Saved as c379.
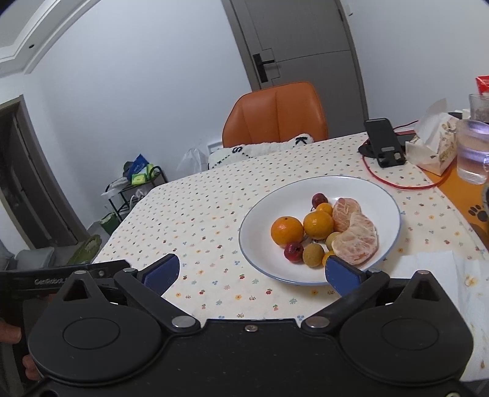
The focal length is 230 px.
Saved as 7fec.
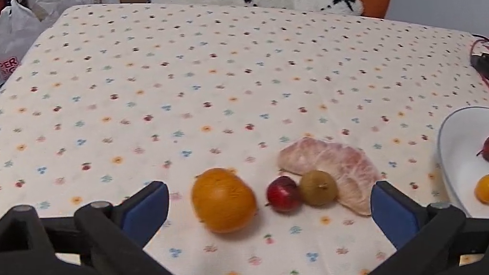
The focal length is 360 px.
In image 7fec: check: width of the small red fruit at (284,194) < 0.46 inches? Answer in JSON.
{"result": false}
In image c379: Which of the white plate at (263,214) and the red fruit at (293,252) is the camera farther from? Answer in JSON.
{"result": "white plate"}
